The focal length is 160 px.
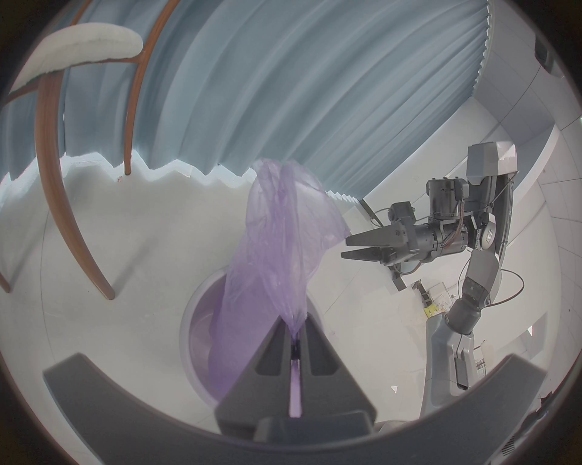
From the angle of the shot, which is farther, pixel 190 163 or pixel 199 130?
pixel 190 163

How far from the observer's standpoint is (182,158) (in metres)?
0.530

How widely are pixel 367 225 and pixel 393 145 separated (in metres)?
1.010

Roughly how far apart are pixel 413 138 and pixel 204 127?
83.50 inches

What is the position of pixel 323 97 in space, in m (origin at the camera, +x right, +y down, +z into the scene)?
(0.146, -0.623, 0.567)

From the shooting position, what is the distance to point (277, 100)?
487mm

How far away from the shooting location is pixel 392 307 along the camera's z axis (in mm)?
1006

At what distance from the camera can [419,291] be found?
6.479 ft

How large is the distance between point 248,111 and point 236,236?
1.659ft

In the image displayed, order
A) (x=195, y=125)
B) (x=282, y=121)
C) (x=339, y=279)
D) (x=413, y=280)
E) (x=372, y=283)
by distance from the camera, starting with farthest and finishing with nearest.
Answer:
(x=413, y=280)
(x=372, y=283)
(x=339, y=279)
(x=282, y=121)
(x=195, y=125)

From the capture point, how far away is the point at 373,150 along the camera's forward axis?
1.236 meters

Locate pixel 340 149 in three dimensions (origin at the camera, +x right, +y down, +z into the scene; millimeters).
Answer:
(349, -597, 1005)

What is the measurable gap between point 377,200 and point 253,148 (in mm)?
2295

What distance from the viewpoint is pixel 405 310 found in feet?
3.725

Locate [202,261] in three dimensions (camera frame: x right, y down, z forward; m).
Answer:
(-0.256, 0.081, 0.414)

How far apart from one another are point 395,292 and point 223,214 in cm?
152.6

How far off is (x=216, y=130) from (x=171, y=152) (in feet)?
0.639

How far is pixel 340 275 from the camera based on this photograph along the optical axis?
826mm

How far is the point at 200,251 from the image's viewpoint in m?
0.429

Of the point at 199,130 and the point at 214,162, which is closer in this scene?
the point at 199,130

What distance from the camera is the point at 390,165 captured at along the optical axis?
1.786 m

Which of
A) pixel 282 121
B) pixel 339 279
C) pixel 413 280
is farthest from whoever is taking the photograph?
pixel 413 280
